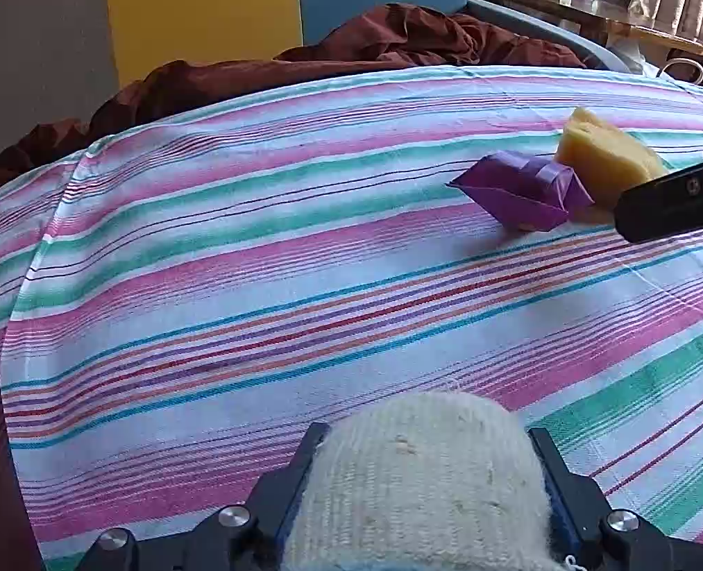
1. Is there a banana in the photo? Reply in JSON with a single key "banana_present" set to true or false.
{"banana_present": false}
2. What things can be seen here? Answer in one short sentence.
A striped cloth, a folded purple object, a yellow sponge-like block, a cream knitted item, some brown fabric and dark gripper parts.
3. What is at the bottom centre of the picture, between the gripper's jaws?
A cream knitted item
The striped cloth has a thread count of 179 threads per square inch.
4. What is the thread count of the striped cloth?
179 threads per square inch
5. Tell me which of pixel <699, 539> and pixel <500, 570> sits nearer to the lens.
pixel <500, 570>
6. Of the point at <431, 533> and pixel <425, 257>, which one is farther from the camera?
pixel <425, 257>
